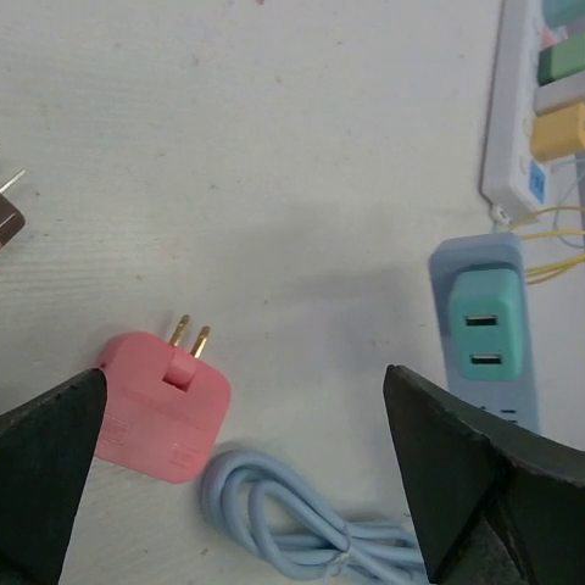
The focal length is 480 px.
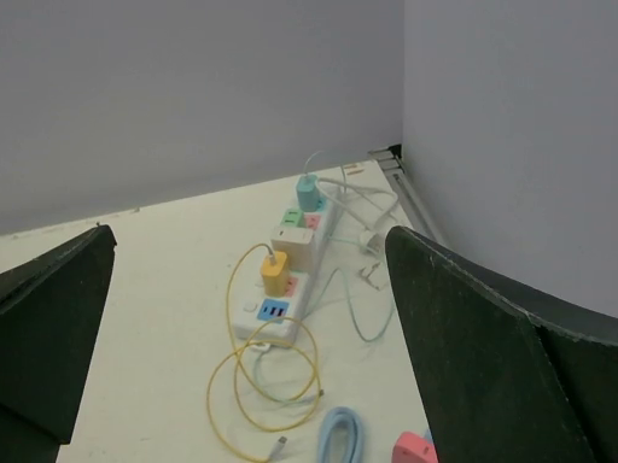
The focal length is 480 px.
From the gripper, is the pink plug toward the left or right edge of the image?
right

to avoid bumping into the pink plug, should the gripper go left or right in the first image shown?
right

